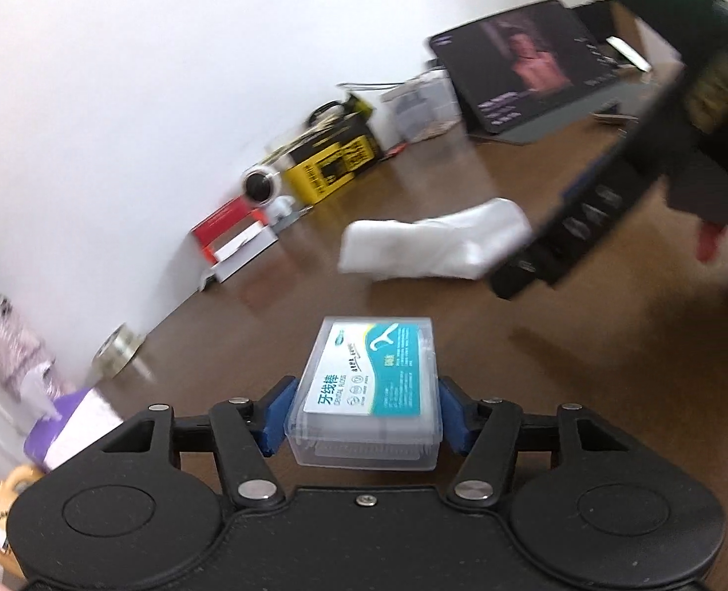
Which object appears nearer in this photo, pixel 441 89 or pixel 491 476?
pixel 491 476

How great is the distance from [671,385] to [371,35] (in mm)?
923

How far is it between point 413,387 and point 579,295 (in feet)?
0.375

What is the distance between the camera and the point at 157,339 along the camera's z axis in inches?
21.27

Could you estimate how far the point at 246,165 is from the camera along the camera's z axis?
0.673m

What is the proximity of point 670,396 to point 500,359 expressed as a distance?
8.6 centimetres

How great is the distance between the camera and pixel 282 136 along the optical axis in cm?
69.5

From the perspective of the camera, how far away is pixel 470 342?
0.621ft

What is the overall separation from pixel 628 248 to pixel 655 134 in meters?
0.126

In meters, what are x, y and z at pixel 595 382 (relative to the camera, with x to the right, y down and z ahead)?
(0.099, 0.037, 0.132)

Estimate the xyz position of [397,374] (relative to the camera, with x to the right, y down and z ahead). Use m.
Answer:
(0.012, 0.029, 0.134)

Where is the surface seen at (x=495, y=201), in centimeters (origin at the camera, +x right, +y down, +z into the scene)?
(8.6, -6.1, 22.3)

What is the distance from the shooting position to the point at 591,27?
31.09 inches

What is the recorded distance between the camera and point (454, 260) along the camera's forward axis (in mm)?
233

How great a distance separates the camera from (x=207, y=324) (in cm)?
45.2

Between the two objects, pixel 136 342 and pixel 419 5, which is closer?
pixel 136 342

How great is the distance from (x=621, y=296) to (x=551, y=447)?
114 millimetres

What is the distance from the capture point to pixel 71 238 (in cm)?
51.9

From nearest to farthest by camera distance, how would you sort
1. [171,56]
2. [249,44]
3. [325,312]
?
1. [325,312]
2. [171,56]
3. [249,44]

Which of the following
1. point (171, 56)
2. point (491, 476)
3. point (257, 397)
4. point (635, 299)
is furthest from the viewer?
point (171, 56)

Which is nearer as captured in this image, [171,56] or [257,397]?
[257,397]

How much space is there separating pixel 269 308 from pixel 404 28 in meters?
0.834

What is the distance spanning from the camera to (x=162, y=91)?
0.551 metres
